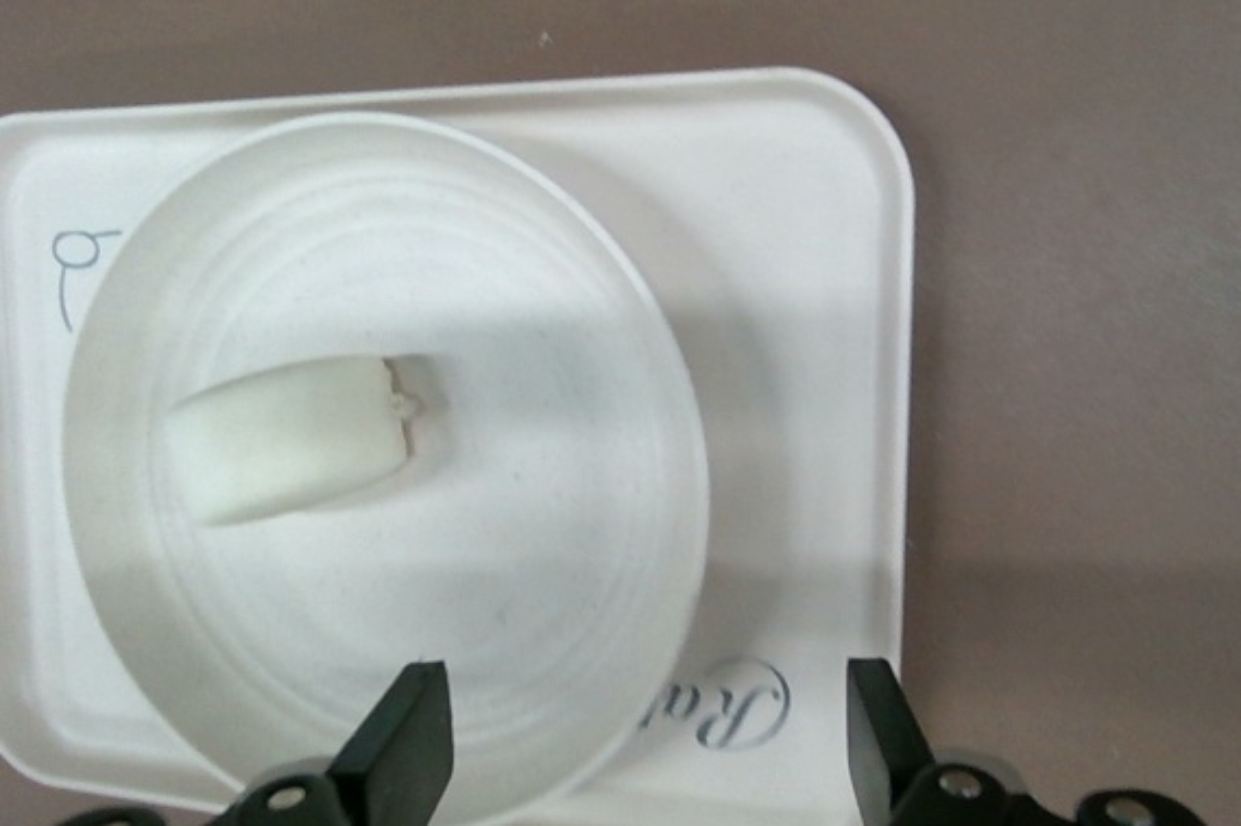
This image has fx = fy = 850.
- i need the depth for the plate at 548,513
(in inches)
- About 9.5 in.
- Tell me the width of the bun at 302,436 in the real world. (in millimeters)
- About 37 mm.
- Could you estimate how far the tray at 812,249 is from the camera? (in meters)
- About 0.220 m.
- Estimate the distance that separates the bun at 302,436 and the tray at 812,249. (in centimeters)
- About 14.2 cm.
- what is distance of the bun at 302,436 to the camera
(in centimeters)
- About 21.9 cm.
